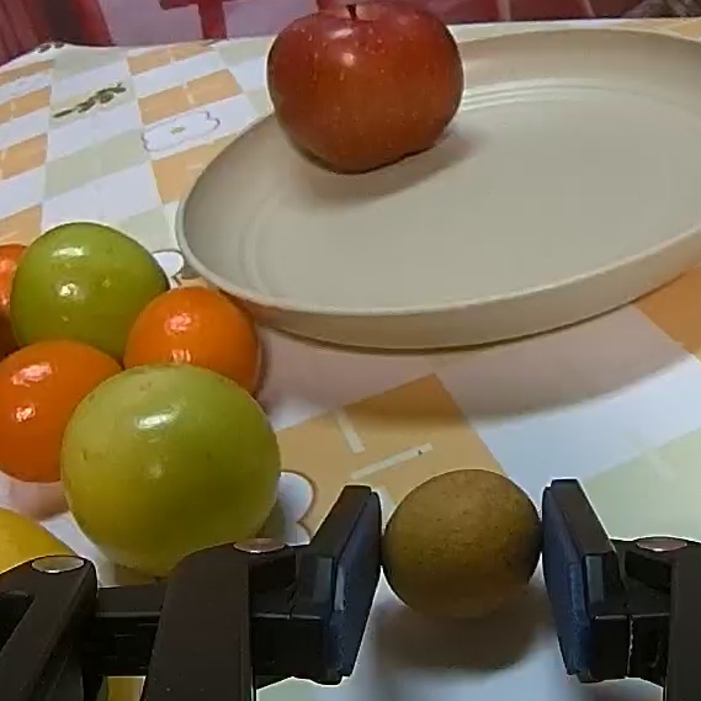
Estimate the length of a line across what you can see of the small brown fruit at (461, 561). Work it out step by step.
Physical size ≈ 2.4 cm
Endpoints: (461, 470), (461, 620)
Size in the image = 620 − 470 = 150 px
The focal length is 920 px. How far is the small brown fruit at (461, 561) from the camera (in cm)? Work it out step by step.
Distance = focal length × physical size / size in the image = 920 × 2.4 / 150 = 14.7 cm
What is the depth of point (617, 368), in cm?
22.4
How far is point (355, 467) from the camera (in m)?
0.214
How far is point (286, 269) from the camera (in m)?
0.289
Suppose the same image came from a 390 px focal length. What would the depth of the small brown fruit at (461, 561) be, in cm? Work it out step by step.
Distance = focal length × physical size / size in the image = 390 × 2.4 / 150 = 6.2 cm
